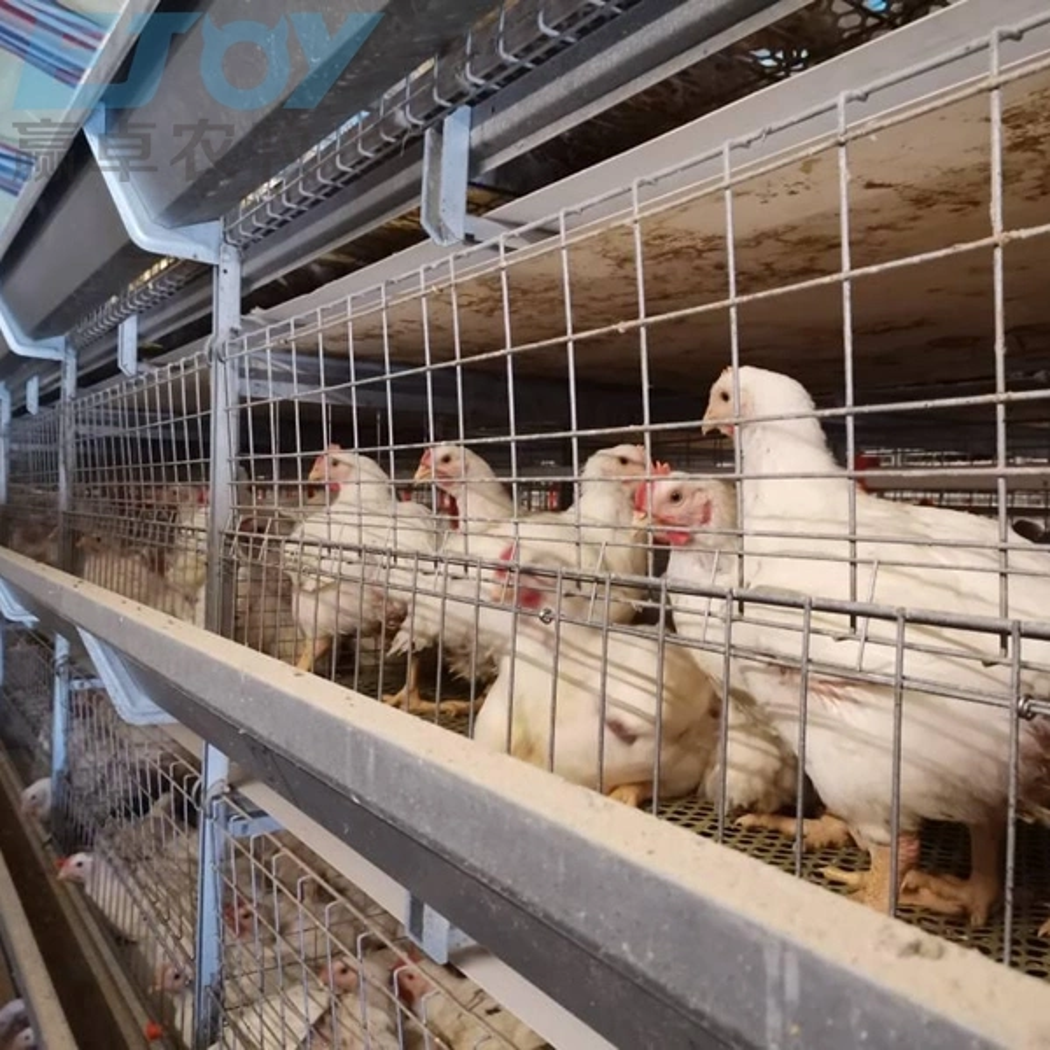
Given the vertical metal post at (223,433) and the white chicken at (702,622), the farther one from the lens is the vertical metal post.
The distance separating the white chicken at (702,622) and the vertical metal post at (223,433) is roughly 50 centimetres.
